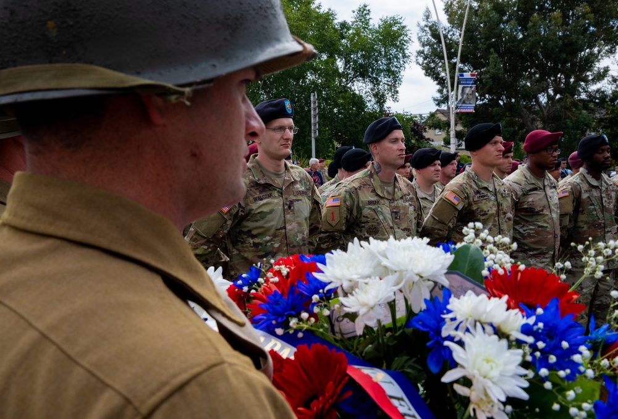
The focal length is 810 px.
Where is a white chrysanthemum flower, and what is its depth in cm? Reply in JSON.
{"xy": [415, 267], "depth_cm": 86.0}
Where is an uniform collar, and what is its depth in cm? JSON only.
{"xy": [109, 229], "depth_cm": 69.0}
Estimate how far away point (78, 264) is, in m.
0.668
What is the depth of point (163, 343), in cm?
62.7
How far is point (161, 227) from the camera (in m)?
0.721
